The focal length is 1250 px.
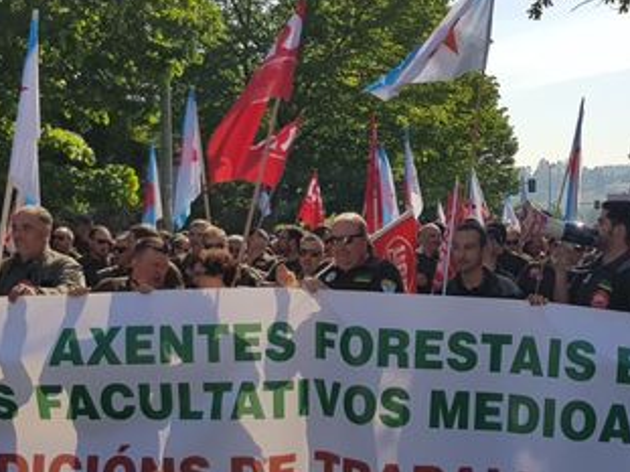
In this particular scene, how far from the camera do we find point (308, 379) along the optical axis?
19.8ft

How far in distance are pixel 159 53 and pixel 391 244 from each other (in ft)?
24.7

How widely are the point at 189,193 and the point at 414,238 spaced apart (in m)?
5.12

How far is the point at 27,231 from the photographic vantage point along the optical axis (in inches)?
272

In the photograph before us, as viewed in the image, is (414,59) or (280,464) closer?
(280,464)

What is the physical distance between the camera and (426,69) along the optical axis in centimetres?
754

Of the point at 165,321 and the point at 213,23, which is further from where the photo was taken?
the point at 213,23

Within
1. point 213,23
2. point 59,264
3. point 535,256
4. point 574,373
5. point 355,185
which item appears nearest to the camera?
point 574,373

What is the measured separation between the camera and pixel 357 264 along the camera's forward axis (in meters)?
6.58

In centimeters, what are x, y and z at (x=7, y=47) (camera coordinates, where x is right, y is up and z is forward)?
(-316, 194, 1337)

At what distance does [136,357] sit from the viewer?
20.2 feet

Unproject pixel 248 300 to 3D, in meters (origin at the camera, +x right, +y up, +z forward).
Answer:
(-0.32, -0.32, 6.13)

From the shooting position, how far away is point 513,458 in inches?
228

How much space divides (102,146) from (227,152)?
25040 mm

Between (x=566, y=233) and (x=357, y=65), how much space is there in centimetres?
2579

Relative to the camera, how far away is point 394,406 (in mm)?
5917

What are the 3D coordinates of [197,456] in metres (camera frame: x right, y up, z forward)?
(-0.56, -1.05, 6.04)

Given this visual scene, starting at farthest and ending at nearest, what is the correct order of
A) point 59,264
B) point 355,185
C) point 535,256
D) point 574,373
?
point 355,185
point 535,256
point 59,264
point 574,373

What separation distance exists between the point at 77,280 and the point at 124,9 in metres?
7.75

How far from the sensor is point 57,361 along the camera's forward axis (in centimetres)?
618

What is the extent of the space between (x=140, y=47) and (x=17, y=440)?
380 inches

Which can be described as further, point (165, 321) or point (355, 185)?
point (355, 185)

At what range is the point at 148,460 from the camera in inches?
239
